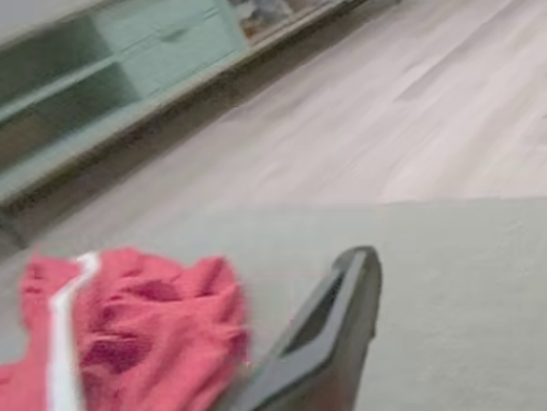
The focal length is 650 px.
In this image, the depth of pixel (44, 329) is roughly 37 centimetres.
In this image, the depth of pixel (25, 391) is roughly 34 centimetres.
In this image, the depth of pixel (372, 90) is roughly 202 centimetres.
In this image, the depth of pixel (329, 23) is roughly 321 centimetres.
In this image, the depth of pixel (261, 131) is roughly 211 centimetres.
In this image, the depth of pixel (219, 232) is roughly 57 centimetres.
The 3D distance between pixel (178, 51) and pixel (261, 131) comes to 44 centimetres.
